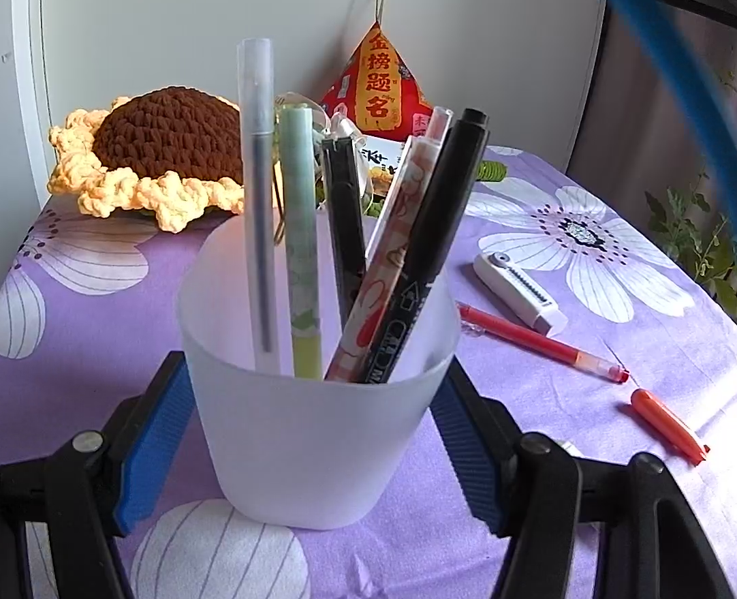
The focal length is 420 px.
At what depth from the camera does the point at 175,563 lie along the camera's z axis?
11.6cm

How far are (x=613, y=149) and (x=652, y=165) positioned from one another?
0.12 m

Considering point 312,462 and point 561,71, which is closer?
point 312,462

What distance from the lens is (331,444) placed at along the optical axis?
3.67 inches

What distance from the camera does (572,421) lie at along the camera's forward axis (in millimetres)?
200

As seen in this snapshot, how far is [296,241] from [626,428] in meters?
0.21

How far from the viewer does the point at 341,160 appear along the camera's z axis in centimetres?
11.5

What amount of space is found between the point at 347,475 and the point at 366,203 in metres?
0.21

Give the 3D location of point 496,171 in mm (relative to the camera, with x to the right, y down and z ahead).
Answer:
(143, -135, 425)

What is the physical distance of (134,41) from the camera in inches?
17.24

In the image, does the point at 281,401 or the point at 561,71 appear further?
the point at 561,71

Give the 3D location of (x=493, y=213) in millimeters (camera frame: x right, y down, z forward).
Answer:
(118, -77, 372)

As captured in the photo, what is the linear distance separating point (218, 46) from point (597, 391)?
1.999 ft

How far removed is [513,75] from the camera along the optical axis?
0.70 metres

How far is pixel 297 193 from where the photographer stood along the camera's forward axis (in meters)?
0.10

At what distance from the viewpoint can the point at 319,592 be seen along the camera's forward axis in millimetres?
121

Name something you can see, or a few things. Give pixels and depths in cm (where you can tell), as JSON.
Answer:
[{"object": "orange pen", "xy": [668, 424]}, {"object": "red pen", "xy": [539, 343], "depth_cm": 23.5}, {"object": "cup", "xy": [314, 421], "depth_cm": 8.6}, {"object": "white correction tape", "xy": [518, 285], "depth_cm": 26.3}, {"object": "worktop", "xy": [552, 230], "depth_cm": 36.7}]

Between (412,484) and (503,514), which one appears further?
(412,484)
